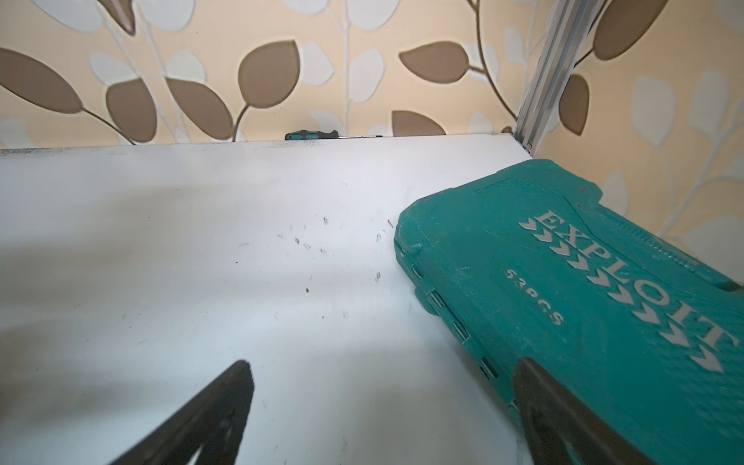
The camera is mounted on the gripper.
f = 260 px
Prompt: Please state the horizontal and vertical adjustment that aligns the gripper's axis with the screwdriver at column 303, row 134.
Response: 12.8 centimeters left and 2.4 centimeters up

Prompt: How far are you from the teal case at column 546, row 281? Measure from the fingertips.
Response: approximately 13.2 centimeters

Prompt: The screwdriver at column 303, row 134 — how far ahead of the fingertips along the approach axis?
Response: approximately 39.2 centimeters

